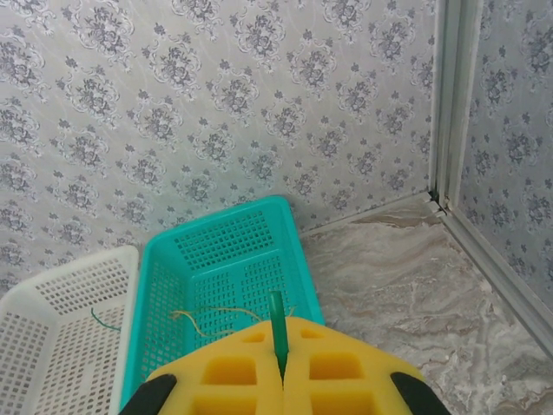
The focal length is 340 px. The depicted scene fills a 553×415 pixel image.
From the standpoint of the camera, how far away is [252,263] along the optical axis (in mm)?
631

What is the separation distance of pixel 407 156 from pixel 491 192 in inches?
5.76

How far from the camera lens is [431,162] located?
621mm

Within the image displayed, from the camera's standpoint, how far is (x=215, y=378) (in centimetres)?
7.2

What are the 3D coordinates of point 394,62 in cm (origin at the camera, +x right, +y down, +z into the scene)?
(17.1, -21.1, 48.7)

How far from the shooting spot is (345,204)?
0.655 metres

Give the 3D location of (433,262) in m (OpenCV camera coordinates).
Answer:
(0.251, 0.088, 0.537)

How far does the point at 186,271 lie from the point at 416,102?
1.626ft

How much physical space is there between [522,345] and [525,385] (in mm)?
49

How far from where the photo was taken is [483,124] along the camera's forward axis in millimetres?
496

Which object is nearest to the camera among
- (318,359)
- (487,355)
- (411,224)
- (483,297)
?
(318,359)

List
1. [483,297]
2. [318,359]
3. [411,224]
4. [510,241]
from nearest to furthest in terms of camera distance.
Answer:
[318,359], [483,297], [510,241], [411,224]

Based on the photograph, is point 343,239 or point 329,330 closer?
point 329,330

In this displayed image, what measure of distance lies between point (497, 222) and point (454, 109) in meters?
0.195

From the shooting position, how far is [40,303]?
628 millimetres

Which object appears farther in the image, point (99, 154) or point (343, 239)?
point (343, 239)

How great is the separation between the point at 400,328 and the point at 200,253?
1.178 feet

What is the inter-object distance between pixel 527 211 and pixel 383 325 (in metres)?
0.255

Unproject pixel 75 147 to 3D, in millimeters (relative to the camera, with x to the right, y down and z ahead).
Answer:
(-286, -86, 481)

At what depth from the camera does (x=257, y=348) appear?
74 mm

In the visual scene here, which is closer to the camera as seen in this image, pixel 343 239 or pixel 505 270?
pixel 505 270

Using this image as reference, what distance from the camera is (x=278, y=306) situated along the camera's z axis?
0.243 ft

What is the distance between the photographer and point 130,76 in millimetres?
434
